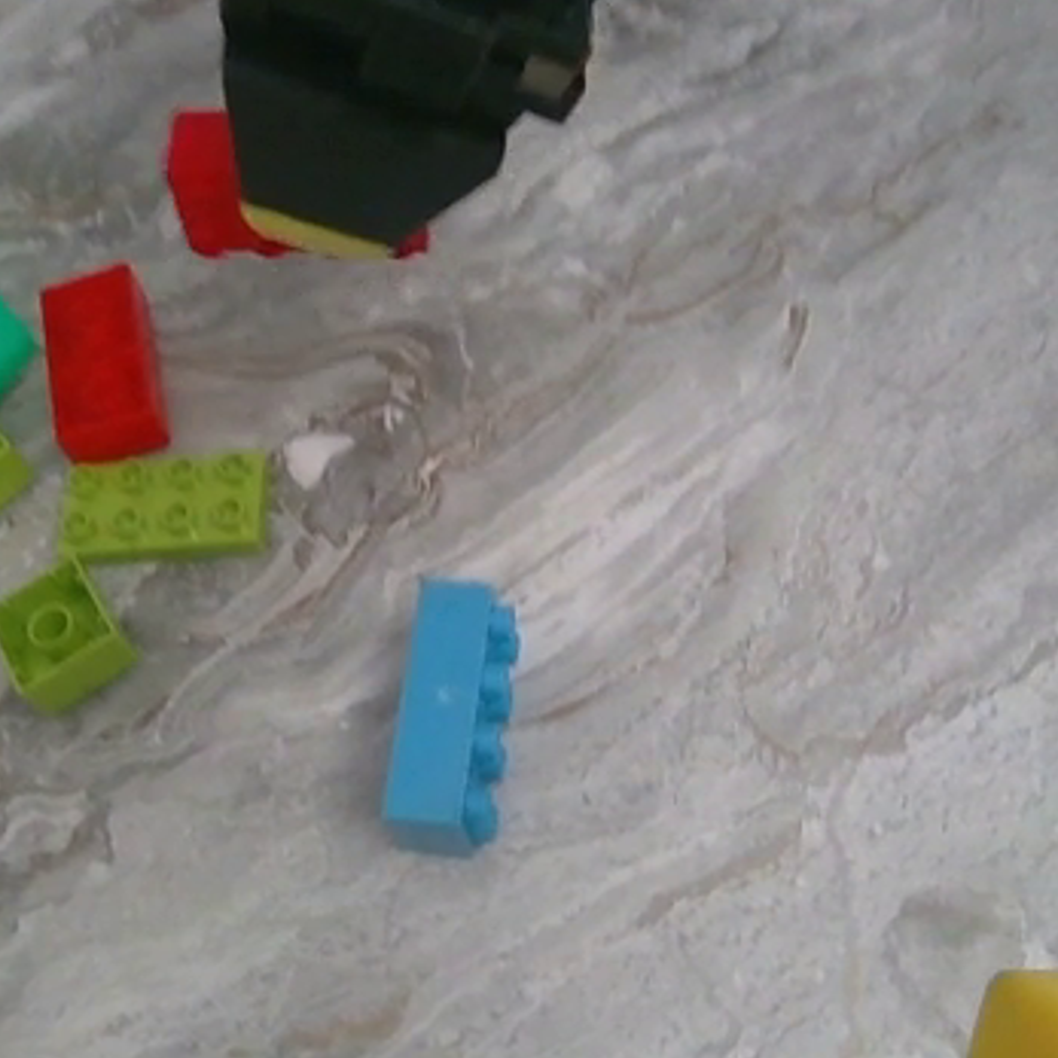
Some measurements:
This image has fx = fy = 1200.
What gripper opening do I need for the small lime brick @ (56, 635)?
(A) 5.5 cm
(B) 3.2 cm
B
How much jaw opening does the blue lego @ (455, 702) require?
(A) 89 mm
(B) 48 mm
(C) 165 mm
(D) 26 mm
D
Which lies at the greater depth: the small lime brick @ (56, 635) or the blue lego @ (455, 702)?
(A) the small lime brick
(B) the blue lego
A
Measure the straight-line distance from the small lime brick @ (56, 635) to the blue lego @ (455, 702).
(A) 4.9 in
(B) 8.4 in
A
